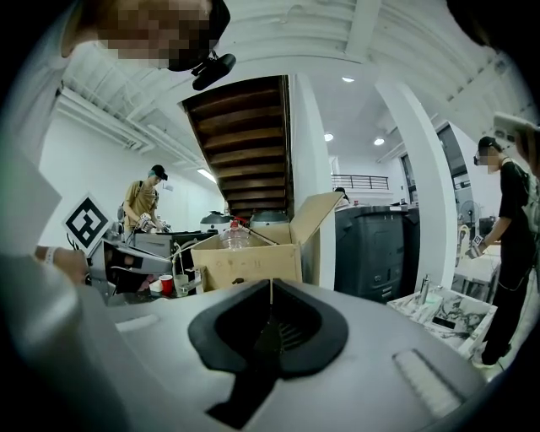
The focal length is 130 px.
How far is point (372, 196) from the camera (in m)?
5.24
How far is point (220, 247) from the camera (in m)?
0.86
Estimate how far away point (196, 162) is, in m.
2.49
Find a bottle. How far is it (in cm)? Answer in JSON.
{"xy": [233, 239], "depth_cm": 87.8}
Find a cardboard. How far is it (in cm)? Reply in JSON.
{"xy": [261, 261], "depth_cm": 49.8}
